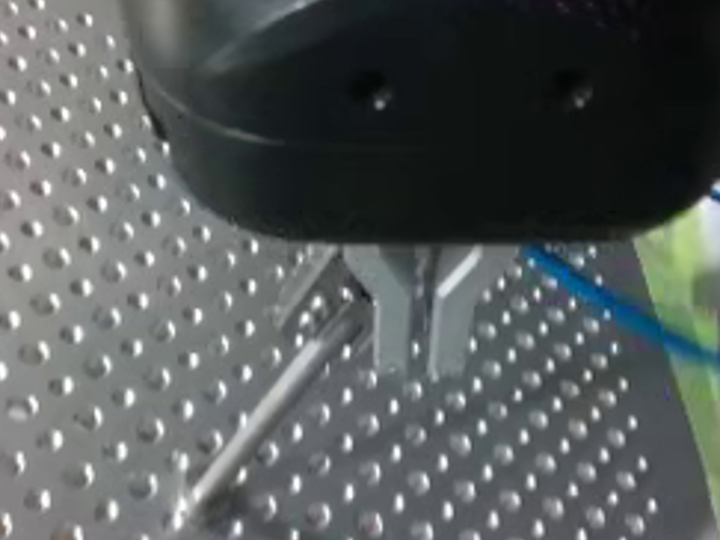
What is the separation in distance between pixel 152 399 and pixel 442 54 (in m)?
0.243

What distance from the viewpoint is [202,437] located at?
11.75 inches

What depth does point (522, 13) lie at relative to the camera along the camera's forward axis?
0.240ft

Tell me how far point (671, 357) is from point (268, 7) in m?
0.399

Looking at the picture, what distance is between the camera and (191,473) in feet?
0.944

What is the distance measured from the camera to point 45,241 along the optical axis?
31.6 centimetres

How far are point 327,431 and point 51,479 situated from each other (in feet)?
0.320

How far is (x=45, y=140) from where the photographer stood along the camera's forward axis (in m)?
0.343

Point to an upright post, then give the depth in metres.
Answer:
(271,407), 0.239 metres

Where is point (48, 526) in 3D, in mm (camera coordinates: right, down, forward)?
(-91, 75, 260)

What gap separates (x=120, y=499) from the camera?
0.274 m

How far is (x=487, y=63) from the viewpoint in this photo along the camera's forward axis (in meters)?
0.077

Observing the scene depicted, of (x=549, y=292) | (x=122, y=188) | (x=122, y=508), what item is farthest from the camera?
(x=549, y=292)

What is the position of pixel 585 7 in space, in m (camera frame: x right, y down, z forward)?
(0.018, -0.021, 0.073)

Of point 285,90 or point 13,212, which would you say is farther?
point 13,212

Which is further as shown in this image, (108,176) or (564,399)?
(564,399)

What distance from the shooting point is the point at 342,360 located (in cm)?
34.4

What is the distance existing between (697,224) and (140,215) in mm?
321
